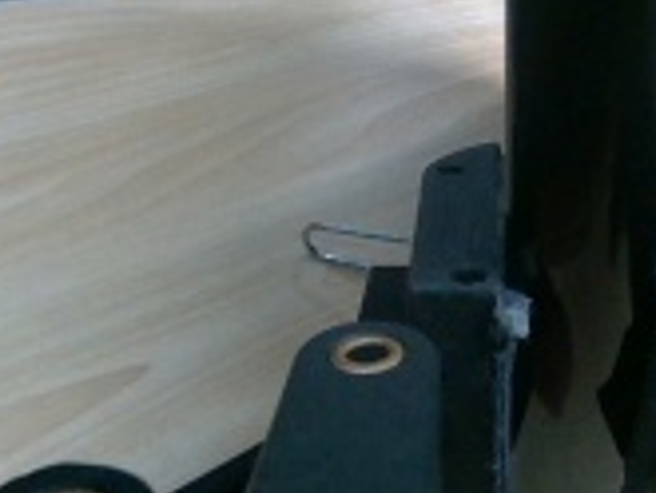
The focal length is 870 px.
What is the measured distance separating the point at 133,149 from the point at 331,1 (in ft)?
0.491

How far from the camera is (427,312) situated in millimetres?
79

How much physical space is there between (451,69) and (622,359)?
33.3 centimetres

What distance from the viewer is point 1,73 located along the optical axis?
1.126ft

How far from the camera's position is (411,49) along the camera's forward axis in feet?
1.324

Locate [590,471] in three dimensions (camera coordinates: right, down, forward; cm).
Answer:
(2.7, 2.3, 8.6)

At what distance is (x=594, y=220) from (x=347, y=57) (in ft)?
1.077

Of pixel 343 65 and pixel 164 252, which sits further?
pixel 343 65

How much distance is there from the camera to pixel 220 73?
366 millimetres

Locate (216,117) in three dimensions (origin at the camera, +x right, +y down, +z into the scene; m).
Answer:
(-0.041, -0.050, 0.344)

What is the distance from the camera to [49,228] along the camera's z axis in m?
0.289

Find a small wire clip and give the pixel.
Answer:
(351, 240)

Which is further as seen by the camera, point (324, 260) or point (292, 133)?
point (292, 133)

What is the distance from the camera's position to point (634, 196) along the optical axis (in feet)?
0.233

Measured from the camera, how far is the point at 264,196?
0.315 meters

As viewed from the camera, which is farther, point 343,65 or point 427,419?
point 343,65

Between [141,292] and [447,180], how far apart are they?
0.617 ft

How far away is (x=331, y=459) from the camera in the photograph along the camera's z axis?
63mm
